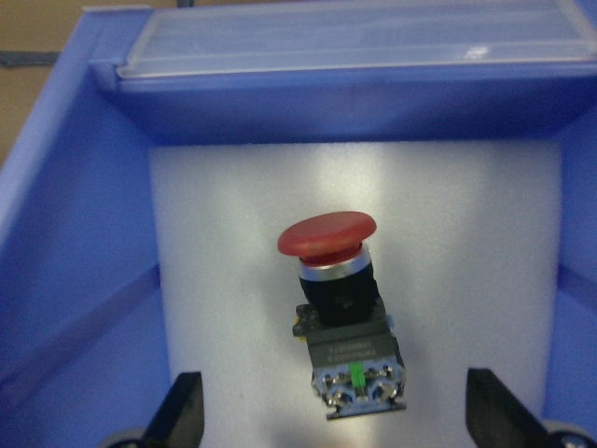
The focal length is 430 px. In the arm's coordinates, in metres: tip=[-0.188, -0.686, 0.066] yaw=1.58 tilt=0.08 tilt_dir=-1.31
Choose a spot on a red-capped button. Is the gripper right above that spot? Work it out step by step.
Red-capped button: at (340, 292)
Going straight down, the gripper lands at: (332, 358)
Error right in the image ~ 0.003 m
Error up in the image ~ 0.027 m
Image right, in the arm's axes = (cos(yaw), sin(yaw)) = (cos(1.58), sin(1.58)) = (-0.009, 1.000)
Image up, in the arm's axes = (-sin(yaw), cos(yaw)) = (-1.000, -0.009)
Move = error right * image right + error up * image up = 0.003 * (-0.009, 1.000) + 0.027 * (-1.000, -0.009) = (-0.027, 0.003) m
New position = tip + move = (-0.188, -0.686) + (-0.027, 0.003) = (-0.215, -0.683) m
Length of the move = sqrt((-0.027)**2 + 0.003**2) = 0.027 m
Lined up (within 0.02 m)? 0.027 >= 0.02, so no
